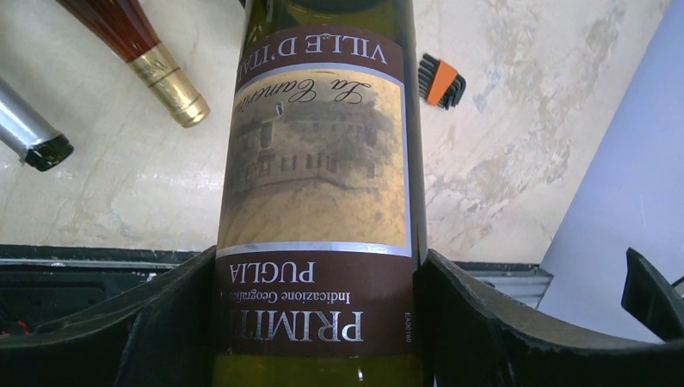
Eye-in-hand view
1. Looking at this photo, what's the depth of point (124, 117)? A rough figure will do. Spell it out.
Thirty-one centimetres
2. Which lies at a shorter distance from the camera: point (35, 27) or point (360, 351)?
Point (360, 351)
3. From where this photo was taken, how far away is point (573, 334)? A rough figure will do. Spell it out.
Seven centimetres
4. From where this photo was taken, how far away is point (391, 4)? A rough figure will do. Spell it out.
Thirteen centimetres
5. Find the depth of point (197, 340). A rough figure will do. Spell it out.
Eleven centimetres
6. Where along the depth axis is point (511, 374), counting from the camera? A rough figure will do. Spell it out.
Six centimetres
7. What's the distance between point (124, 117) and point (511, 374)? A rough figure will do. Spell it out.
Thirty-four centimetres
